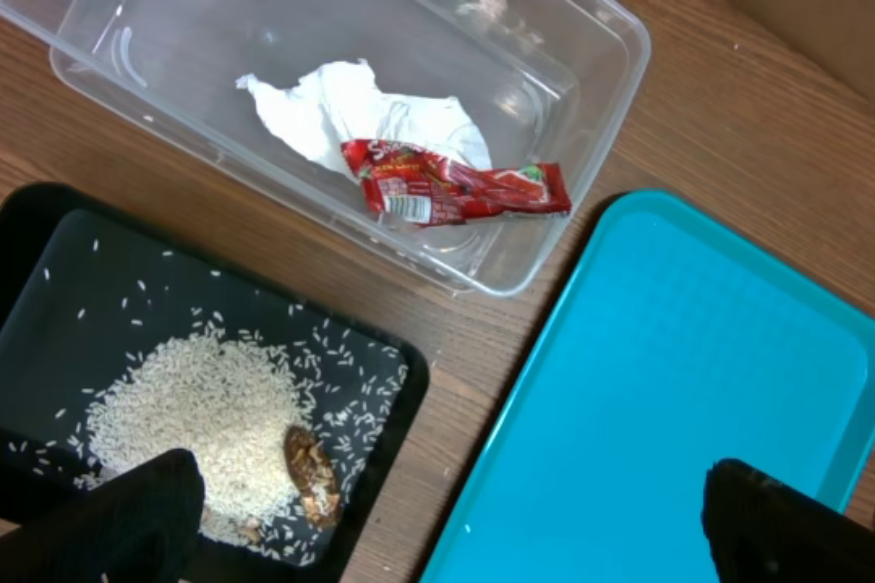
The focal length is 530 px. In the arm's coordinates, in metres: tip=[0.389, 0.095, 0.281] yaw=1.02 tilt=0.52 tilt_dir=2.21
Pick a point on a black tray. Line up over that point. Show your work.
Black tray: at (20, 357)
Going straight down, the gripper lands at: (370, 349)
Error right in the picture ≈ -0.219 m
Error up in the picture ≈ -0.003 m
Picture right, in the arm's axes = (cos(yaw), sin(yaw)) = (cos(1.02), sin(1.02)) = (0.523, 0.852)
Picture up, in the arm's axes = (-sin(yaw), cos(yaw)) = (-0.852, 0.523)
Move = error right × picture right + error up × picture up = -0.219 × (0.523, 0.852) + (-0.003) × (-0.852, 0.523) = (-0.112, -0.188) m
New position = tip + move = (0.389, 0.095) + (-0.112, -0.188) = (0.277, -0.093) m
Distance to move = √((-0.112)² + (-0.188)²) = 0.219 m
Already lined up (within 0.02 m)? 0.219 ≥ 0.02, so no
